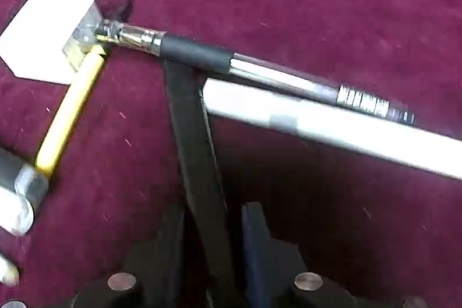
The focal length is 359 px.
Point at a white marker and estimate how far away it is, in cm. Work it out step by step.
Position in the image: (348, 134)
Opposite edges: (342, 148), (351, 111)
Size in pixels = √((351 − 342)² + (148 − 111)²) = 38 px
True size ≈ 1.5 cm
Distance from the camera = focal length × true size / size in pixels = 359 × 1.5 / 38 = 14.2 cm
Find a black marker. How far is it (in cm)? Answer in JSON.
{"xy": [200, 160], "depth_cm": 13.6}
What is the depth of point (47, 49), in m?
0.161
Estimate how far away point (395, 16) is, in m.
0.177
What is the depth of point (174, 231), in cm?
10.1
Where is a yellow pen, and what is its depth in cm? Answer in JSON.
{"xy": [71, 111], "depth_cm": 16.0}
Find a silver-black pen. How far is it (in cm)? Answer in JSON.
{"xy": [249, 67], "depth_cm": 15.2}
